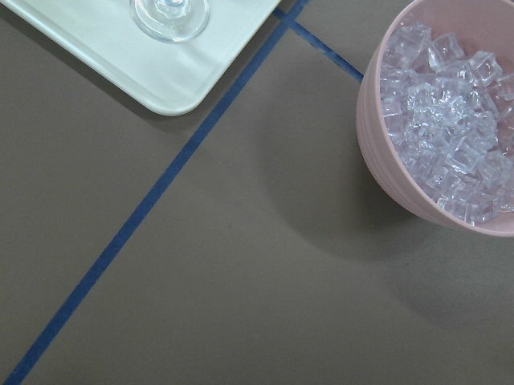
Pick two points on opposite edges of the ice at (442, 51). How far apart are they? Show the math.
Physical size ≈ 2.5 cm
Edges: (436, 38), (449, 63)
Size in the image = √((449 - 436)² + (63 - 38)²) = 28 px
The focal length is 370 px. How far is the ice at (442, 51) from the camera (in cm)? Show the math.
Depth = focal length · physical size / size in the image = 370 · 2.5 / 28 = 33.0 cm
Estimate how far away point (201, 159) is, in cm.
32.3
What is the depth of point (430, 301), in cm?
35.2
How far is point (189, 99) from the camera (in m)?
0.326
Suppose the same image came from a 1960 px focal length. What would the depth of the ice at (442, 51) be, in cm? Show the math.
Depth = focal length · physical size / size in the image = 1960 · 2.5 / 28 = 175.0 cm
